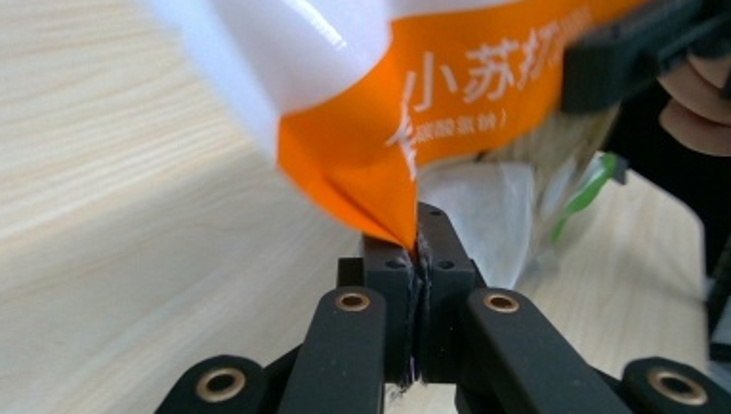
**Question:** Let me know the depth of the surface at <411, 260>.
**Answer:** Close to 3.5 inches.

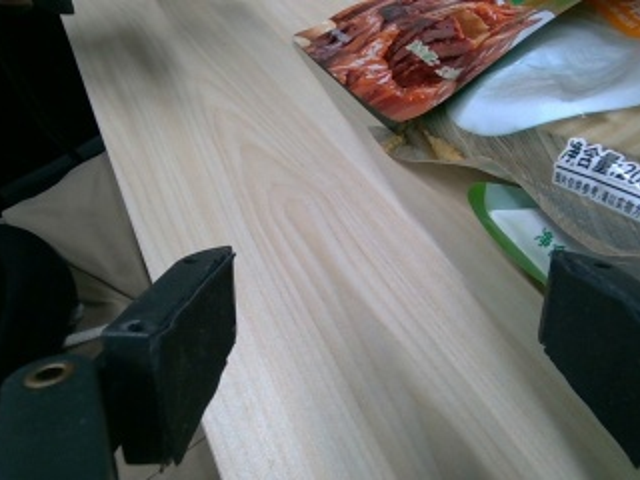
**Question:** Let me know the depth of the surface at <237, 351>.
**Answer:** Close to 6.6 inches.

